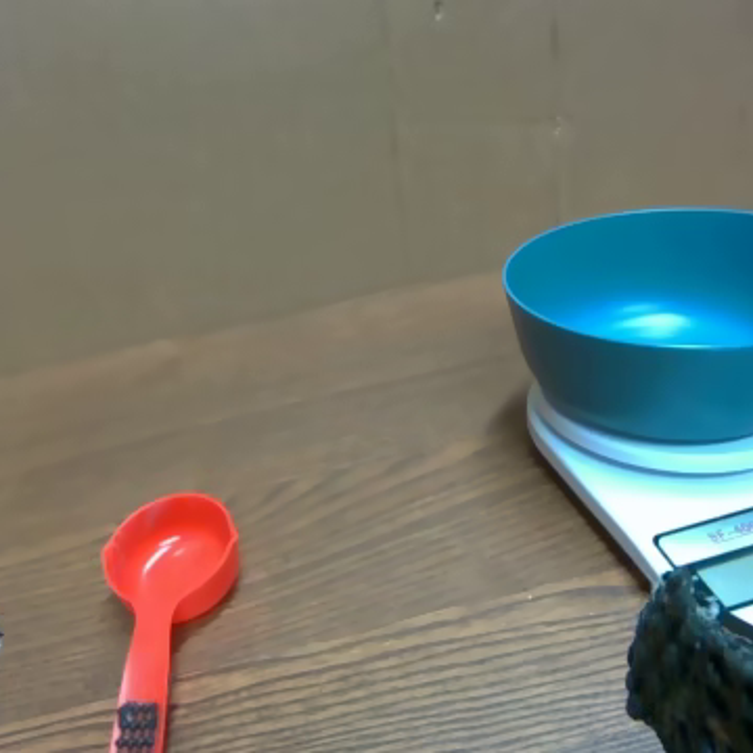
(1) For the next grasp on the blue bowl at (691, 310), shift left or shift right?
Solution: right
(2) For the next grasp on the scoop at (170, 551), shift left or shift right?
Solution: left
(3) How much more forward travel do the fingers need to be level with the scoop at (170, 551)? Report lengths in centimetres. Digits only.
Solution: 19.7
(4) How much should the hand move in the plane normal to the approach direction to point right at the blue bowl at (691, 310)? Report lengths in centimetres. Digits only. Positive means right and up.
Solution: 21.7, -6.8
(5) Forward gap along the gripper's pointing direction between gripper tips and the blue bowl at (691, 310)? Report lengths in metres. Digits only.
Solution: 0.307
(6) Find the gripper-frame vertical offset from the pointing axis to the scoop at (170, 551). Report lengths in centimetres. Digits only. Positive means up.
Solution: -15.6
